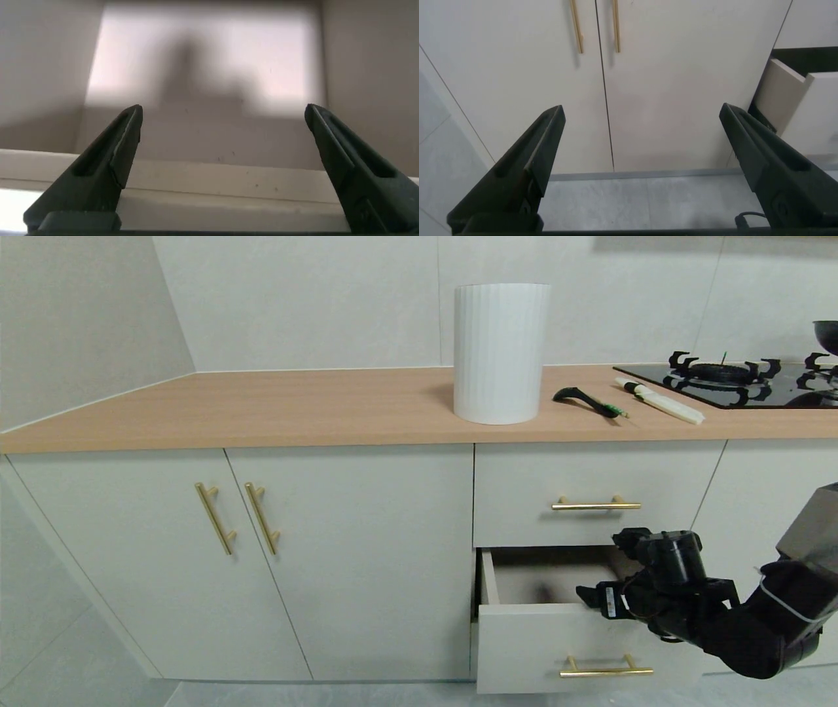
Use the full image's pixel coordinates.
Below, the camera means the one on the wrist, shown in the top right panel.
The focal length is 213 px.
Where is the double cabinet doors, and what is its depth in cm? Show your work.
Location: (609, 85)
Edge pixels: (447, 86), (756, 86)
Size in pixels = 756 - 447 = 309 px
True size ≈ 78.1 cm
Depth = focal length × true size / size in pixels = 213 × 78.1 / 309 = 53.8 cm
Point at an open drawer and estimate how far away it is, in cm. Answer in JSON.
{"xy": [792, 85], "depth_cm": 44.6}
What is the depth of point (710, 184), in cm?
81.6
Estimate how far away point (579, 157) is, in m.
0.688
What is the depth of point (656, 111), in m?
0.590
